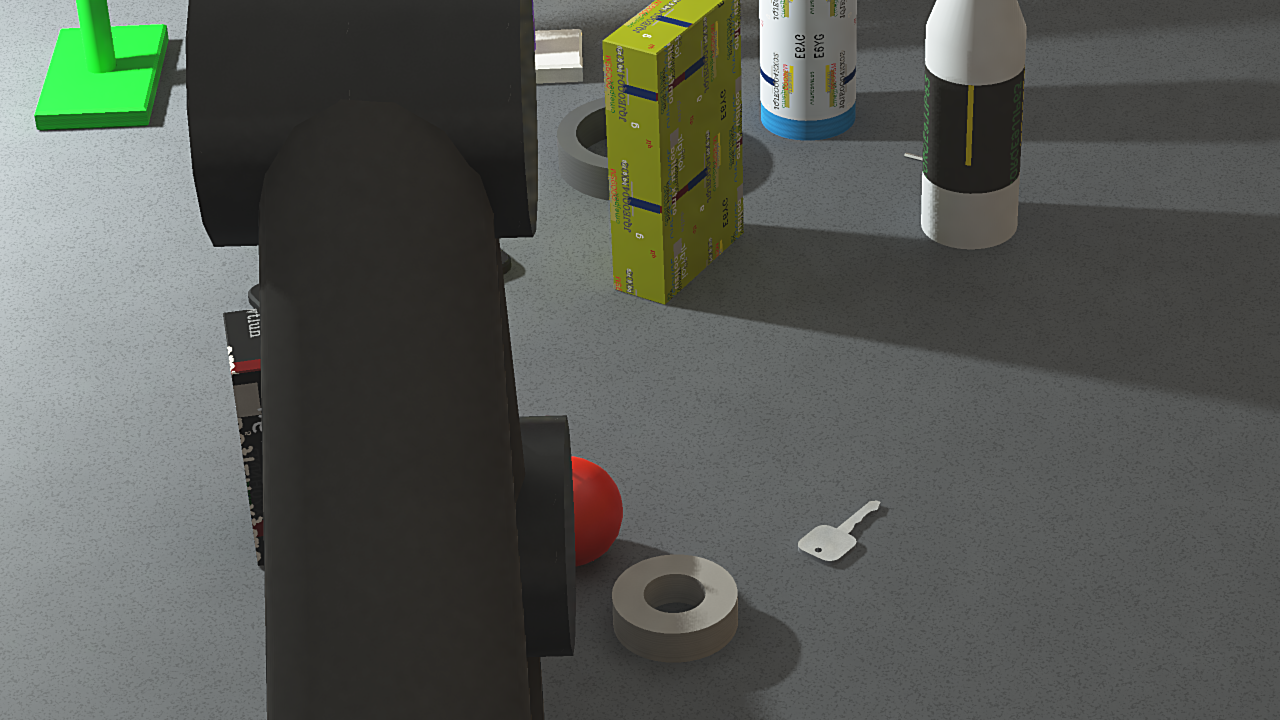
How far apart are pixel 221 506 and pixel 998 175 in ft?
1.70

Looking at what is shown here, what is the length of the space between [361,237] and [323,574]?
120mm

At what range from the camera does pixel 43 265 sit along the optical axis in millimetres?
1773

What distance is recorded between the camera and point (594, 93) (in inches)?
76.14

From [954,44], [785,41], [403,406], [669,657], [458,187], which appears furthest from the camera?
[785,41]

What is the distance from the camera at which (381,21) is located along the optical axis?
933 mm

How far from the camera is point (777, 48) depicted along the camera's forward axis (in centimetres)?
184.1

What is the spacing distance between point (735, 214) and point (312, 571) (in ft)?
3.11

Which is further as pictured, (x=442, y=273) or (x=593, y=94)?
(x=593, y=94)

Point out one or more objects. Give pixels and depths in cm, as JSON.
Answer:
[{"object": "box", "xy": [673, 143], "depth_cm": 166.2}]

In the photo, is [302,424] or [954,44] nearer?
[302,424]

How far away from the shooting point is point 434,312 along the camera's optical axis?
0.89 metres

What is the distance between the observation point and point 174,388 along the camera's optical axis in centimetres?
165.5

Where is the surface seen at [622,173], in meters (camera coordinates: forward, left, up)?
(1.675, 0.010, 0.110)

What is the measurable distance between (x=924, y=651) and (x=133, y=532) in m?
0.44

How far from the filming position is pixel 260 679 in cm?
143.6

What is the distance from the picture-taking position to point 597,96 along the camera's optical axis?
1930 mm

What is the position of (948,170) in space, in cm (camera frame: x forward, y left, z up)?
(172.6, -18.8, 11.5)
